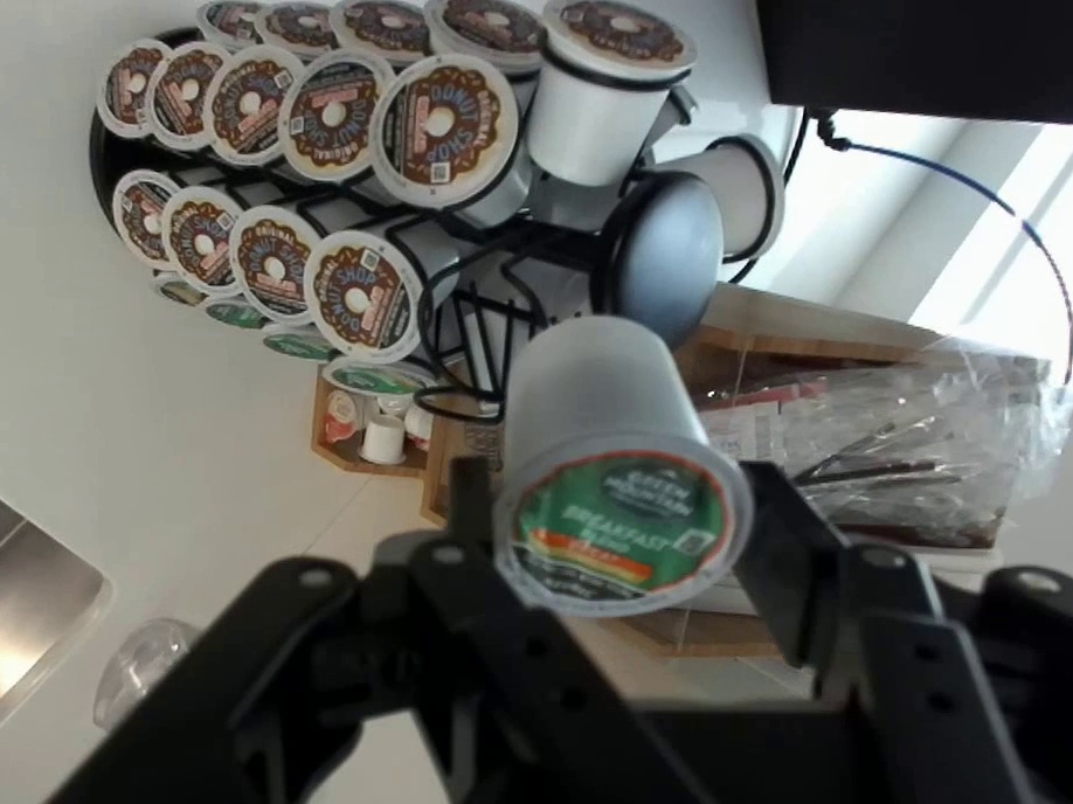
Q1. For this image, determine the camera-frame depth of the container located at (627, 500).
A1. About 14.5 centimeters.

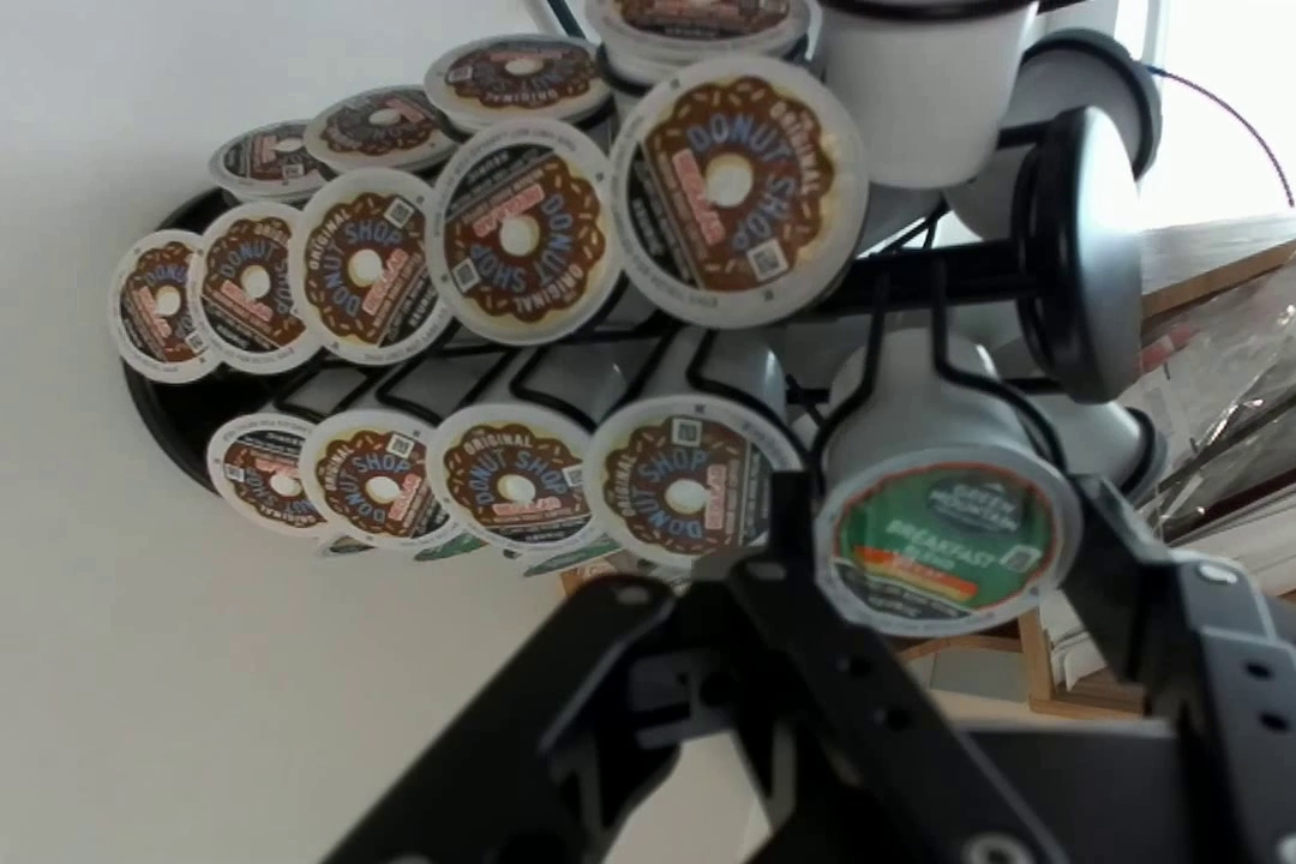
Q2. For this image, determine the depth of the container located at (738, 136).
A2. About 16.1 centimeters.

